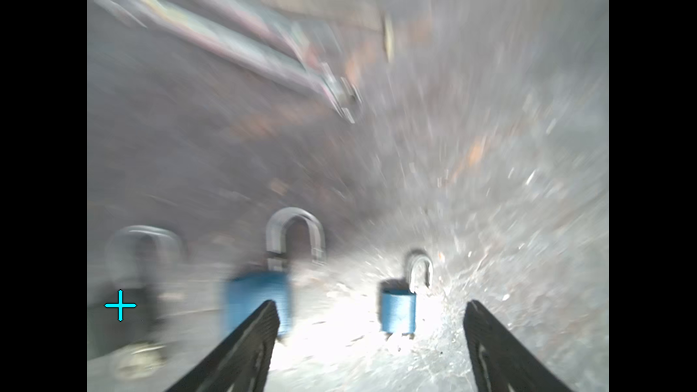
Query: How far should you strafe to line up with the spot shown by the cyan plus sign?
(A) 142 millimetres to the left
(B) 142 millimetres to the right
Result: (A)
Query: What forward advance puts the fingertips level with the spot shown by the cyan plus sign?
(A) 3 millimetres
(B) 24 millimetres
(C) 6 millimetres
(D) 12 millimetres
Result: (B)
